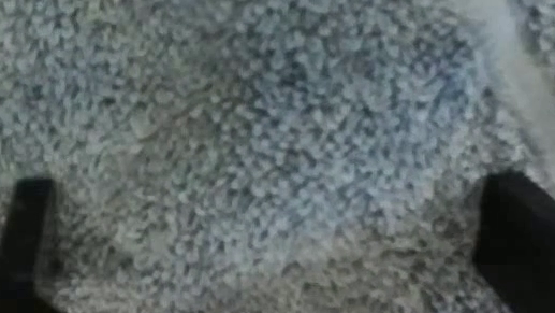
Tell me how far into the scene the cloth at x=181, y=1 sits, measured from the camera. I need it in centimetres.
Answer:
14.5 cm
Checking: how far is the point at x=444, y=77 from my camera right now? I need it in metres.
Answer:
0.160 m
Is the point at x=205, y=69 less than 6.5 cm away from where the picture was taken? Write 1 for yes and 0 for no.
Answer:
0
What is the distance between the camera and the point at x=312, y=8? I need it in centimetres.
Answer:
14.9 cm
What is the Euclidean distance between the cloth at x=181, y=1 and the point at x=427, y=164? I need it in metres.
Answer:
0.059 m
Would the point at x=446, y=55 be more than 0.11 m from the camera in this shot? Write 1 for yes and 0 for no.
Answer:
1
